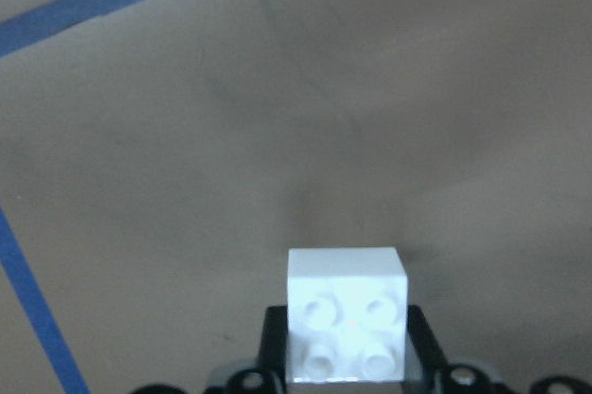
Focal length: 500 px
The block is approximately thirty-two millimetres in width.
